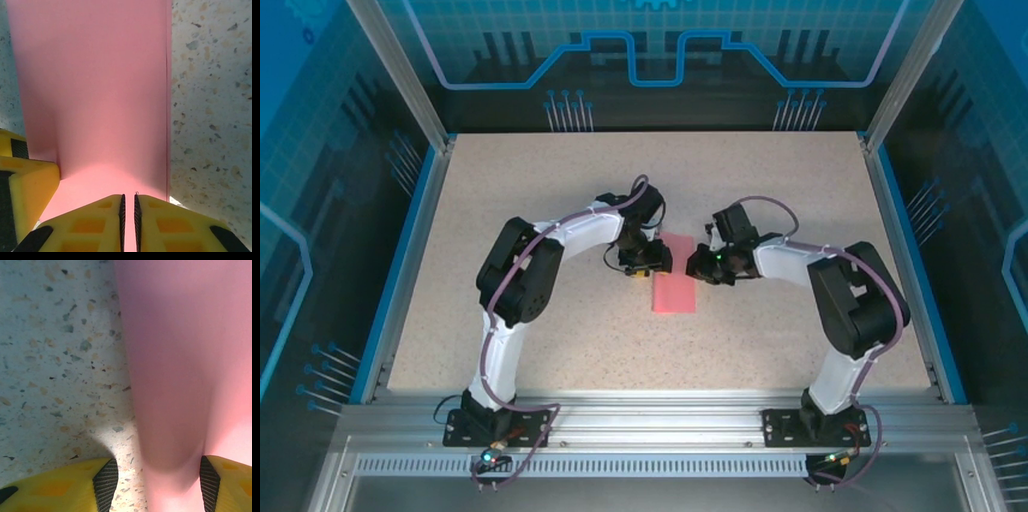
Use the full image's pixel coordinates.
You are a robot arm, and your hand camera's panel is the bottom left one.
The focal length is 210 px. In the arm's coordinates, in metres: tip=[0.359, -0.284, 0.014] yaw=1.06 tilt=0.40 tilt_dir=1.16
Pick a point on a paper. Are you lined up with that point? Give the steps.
Paper: pixel (213, 354)
Where the gripper would land: (154, 462)
Gap right in the picture ≈ 0.024 m
Gap up in the picture ≈ 0.047 m
Picture right, in the arm's axes = (cos(yaw), sin(yaw)) = (cos(1.06), sin(1.06)) = (0.489, 0.872)
Picture up, in the arm's axes = (-sin(yaw), cos(yaw)) = (-0.872, 0.489)
Move = gap right × picture right + gap up × picture up = 0.024 × (0.489, 0.872) + 0.047 × (-0.872, 0.489) = (-0.029, 0.044) m
New position = tip + move = (0.359, -0.284) + (-0.029, 0.044) = (0.330, -0.240) m
Length of the move = √((-0.029)² + 0.044²) = 0.053 m
Lined up (within 0.02 m)? 0.053 ≥ 0.02, so no
